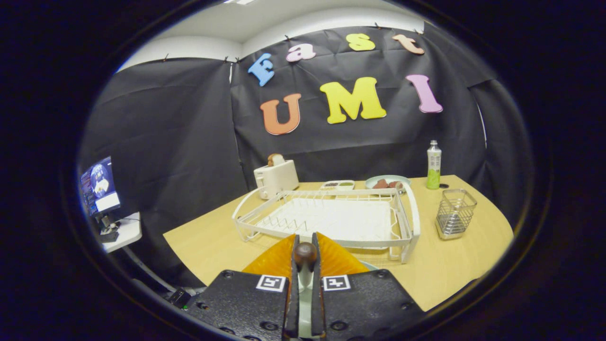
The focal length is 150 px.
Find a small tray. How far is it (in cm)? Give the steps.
Position in the image: (337, 185)
Edges: (322, 185), (354, 185)
Span in the image = 354 - 322 = 32 px
Physical span ≈ 16.8 cm
Distance from the camera = focal length × physical span / span in the image = 150 × 16.8 / 32 = 78.8 cm
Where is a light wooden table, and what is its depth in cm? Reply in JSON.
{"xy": [213, 241], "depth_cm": 35.9}
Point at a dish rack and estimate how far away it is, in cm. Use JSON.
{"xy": [331, 218], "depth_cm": 42.3}
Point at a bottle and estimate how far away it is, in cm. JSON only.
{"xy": [433, 165], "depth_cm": 43.5}
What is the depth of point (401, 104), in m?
0.642
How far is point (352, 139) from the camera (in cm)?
80.7
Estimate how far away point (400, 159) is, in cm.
72.9
